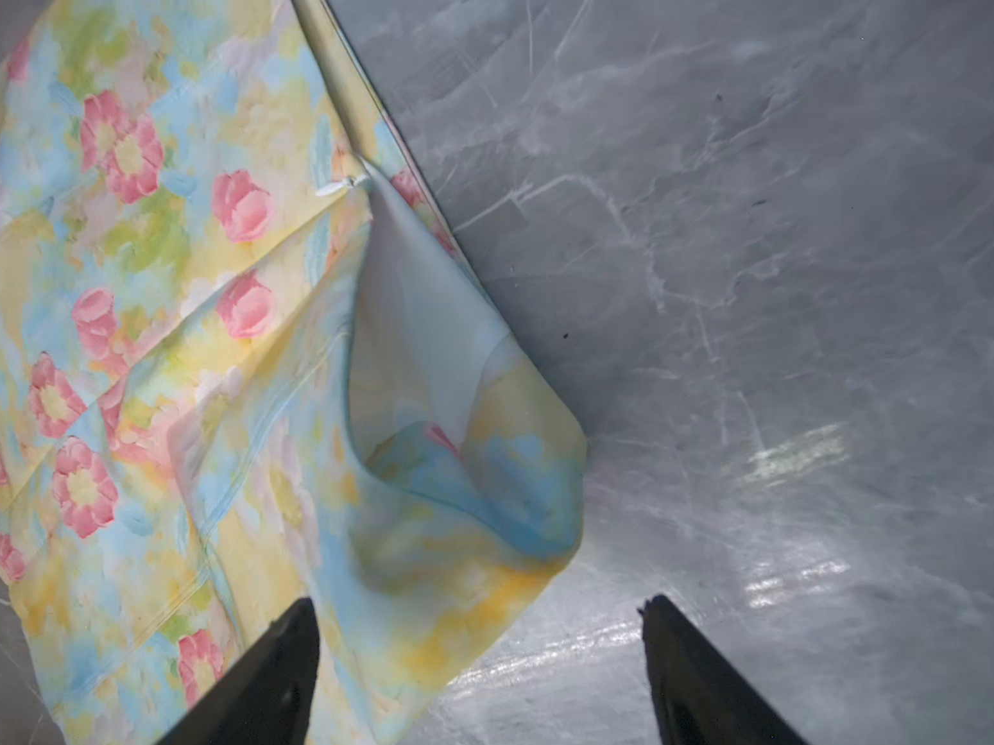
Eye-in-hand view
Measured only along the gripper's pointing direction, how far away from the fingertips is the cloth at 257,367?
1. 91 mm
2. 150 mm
1.
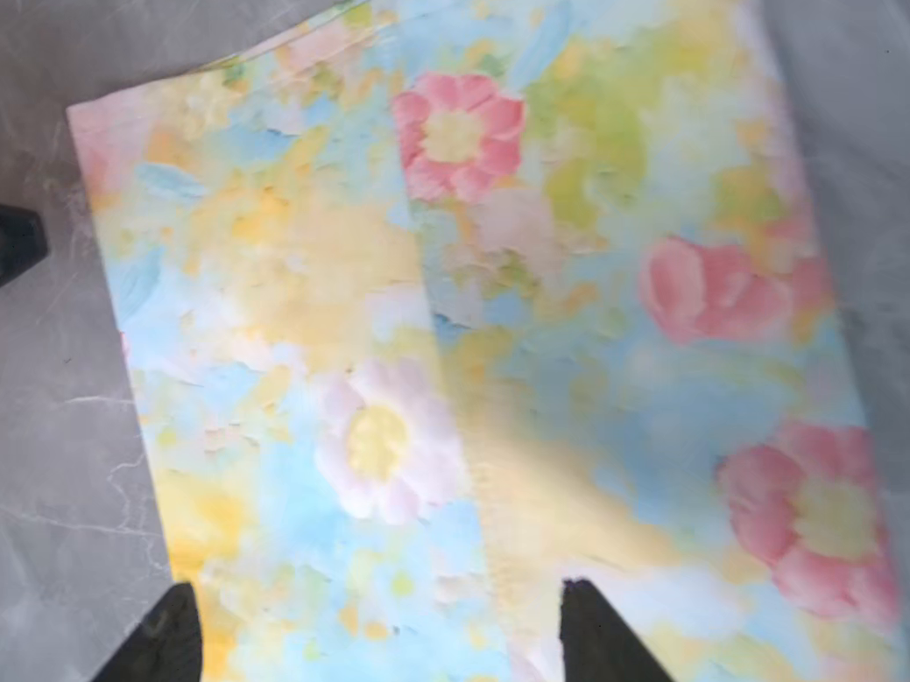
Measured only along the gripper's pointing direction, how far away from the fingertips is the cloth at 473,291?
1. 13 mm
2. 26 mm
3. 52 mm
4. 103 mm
4.
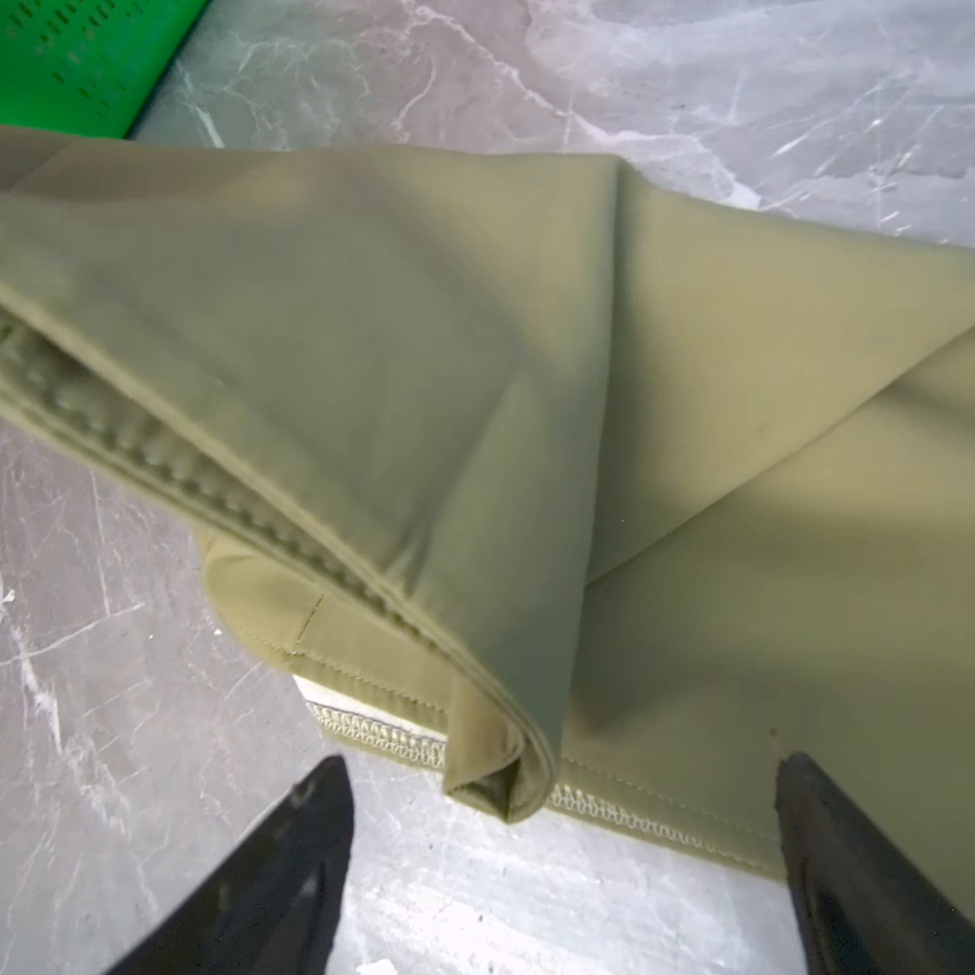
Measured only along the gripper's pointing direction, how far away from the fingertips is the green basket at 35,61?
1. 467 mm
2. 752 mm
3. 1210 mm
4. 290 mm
4.
